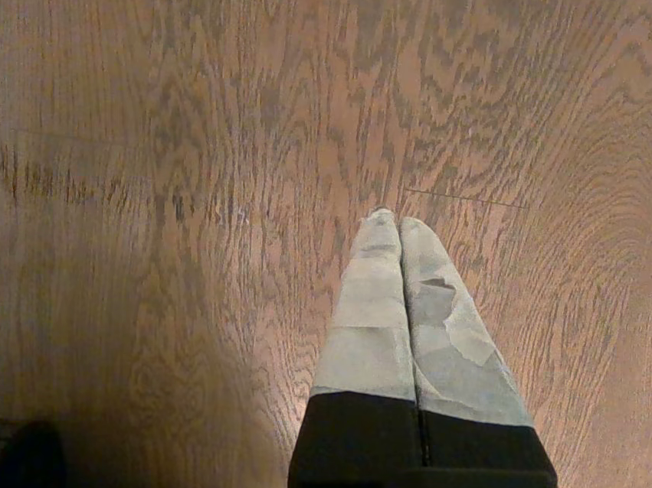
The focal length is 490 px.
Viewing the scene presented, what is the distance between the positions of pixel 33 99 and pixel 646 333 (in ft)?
2.309

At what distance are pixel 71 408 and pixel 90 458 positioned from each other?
6.6 cm

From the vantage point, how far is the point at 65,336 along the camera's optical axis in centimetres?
55.2

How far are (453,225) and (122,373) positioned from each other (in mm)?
403

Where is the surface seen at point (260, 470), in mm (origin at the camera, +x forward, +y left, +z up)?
(580, 78, -271)

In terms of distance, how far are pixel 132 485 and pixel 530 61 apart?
64.9 centimetres

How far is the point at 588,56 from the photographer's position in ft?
1.582

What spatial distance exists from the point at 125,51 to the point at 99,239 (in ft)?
0.628

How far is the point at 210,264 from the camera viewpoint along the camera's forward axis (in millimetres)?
532

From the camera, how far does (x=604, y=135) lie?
1.632 ft

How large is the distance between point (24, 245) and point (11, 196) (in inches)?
2.06

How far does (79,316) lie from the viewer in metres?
0.547

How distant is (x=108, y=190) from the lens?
52.0 cm

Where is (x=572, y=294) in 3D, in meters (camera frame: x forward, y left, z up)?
(0.534, -0.275, -0.057)

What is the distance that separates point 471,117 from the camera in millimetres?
497

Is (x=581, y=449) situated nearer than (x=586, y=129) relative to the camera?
No

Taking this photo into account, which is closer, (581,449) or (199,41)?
(199,41)

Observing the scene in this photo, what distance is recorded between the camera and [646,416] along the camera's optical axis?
0.563 metres

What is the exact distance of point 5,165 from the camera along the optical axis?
1.697ft

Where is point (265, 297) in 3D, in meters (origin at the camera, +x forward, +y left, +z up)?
(0.538, 0.066, -0.059)
